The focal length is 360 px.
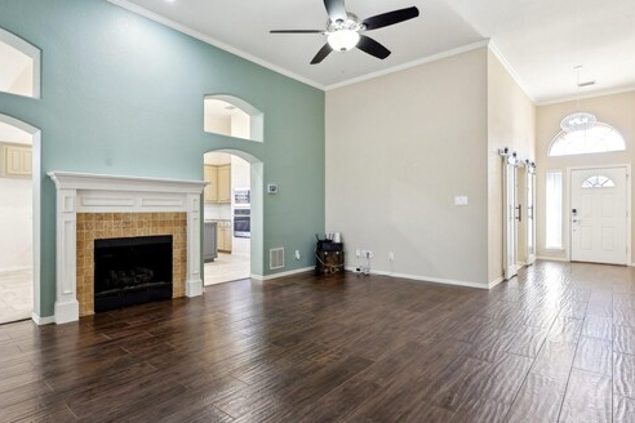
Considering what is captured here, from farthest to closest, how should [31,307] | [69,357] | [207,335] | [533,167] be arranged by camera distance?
[533,167] → [31,307] → [207,335] → [69,357]

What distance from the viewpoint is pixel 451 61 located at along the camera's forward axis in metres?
5.67

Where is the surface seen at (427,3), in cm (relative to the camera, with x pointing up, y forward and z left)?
(247, 436, -129)

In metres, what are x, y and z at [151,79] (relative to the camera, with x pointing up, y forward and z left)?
(1.67, 4.37, 2.10)

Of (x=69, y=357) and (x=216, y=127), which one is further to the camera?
(x=216, y=127)

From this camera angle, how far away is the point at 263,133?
592 centimetres

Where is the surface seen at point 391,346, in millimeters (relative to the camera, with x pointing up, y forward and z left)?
(-1156, 3083, -622)

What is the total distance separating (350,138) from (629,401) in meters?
5.38

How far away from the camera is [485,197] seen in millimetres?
5364

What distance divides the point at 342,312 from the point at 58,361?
107 inches

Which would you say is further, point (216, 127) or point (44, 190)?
point (216, 127)

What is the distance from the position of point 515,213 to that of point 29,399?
7.31m

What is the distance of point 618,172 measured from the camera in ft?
25.8

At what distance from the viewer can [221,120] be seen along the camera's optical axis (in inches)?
373

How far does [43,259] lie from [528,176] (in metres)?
8.65

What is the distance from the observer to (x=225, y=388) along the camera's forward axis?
228 centimetres

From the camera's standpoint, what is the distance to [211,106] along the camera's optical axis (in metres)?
8.46

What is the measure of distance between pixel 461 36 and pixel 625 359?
4.30 meters

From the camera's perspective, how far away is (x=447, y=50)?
222 inches

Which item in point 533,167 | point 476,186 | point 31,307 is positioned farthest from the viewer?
point 533,167

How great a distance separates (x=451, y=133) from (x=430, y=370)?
4041 millimetres

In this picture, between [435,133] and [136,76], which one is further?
[435,133]

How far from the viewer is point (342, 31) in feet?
10.9
